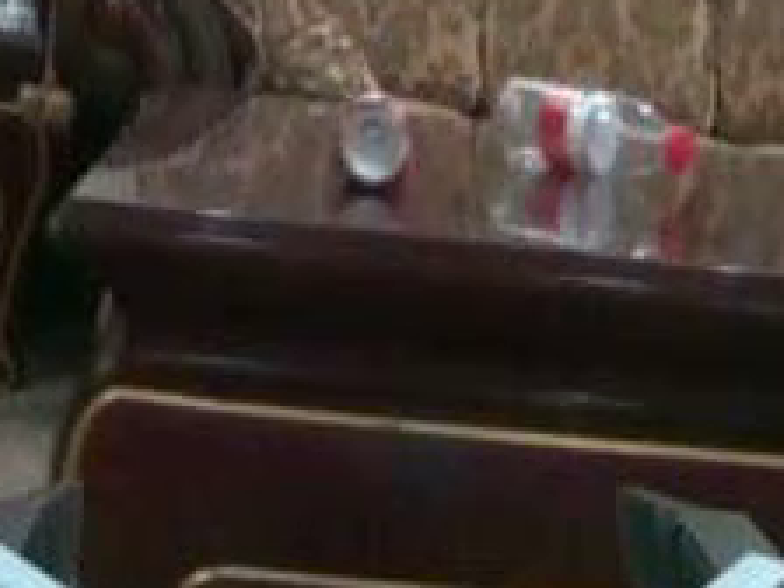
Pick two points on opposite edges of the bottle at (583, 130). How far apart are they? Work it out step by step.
Actual span ≈ 20.7 cm
Opposite edges: (494, 117), (694, 148)
Apparent span = √((694 - 494)² + (148 - 117)²) = 202 px
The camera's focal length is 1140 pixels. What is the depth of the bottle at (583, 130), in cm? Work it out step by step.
Distance from the camera = focal length · actual span / apparent span = 1140 · 20.7 / 202 = 116.8 cm
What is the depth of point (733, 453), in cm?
83.2
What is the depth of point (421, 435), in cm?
82.4
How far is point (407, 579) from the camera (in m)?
0.832
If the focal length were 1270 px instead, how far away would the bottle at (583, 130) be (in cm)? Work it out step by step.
Distance from the camera = focal length · actual span / apparent span = 1270 · 20.7 / 202 = 130.1 cm
